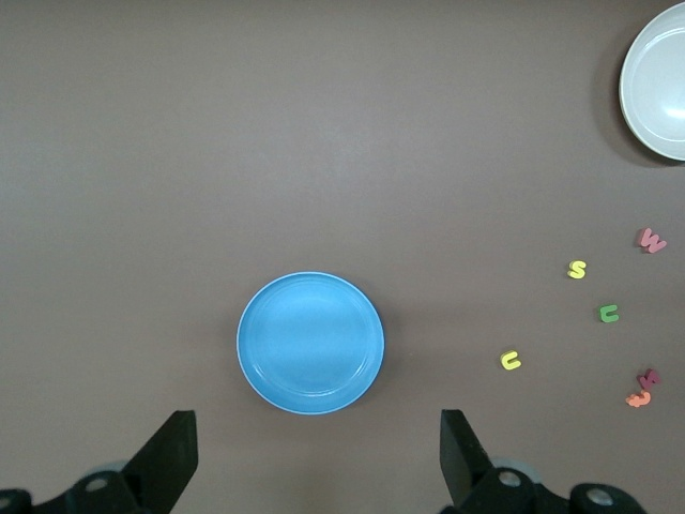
| the spot at pixel (521,135) depth from viewpoint | 55 centimetres |
| camera-to-spot at pixel (78,420) distance | 59 centimetres |
| distance from camera to the spot at pixel (306,441) | 60 centimetres |
